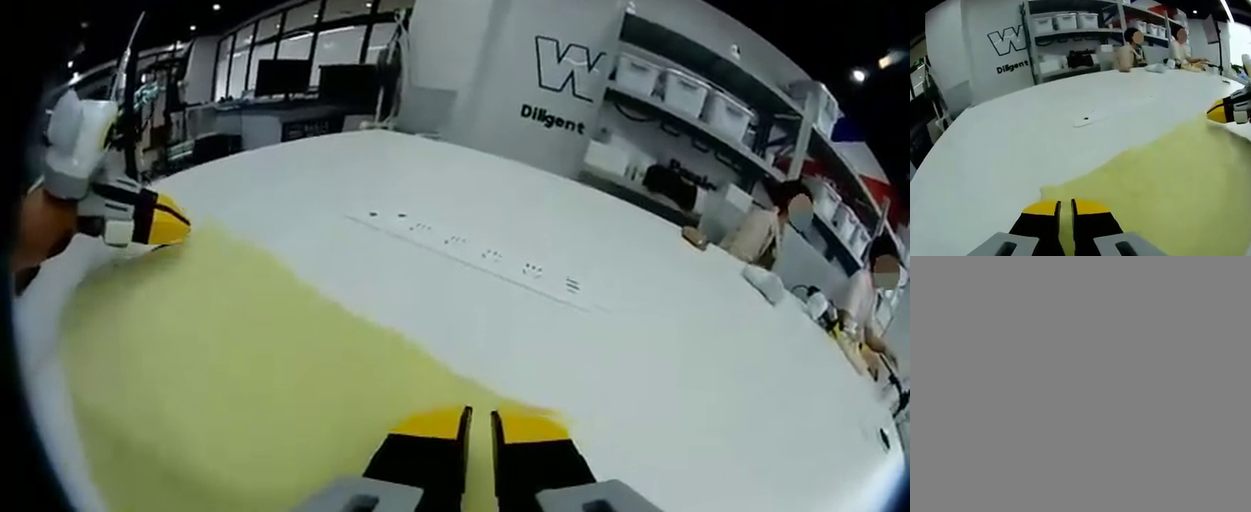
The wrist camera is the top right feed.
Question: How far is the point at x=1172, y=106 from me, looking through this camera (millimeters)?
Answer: 321 millimeters

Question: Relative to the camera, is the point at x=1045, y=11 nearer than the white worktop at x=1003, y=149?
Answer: no

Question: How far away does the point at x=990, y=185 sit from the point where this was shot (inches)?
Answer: 6.4 inches

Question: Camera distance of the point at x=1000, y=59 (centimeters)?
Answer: 186.8 centimeters

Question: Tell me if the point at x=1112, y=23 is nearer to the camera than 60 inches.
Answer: no

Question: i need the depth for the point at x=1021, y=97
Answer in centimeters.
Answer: 59.5 centimeters

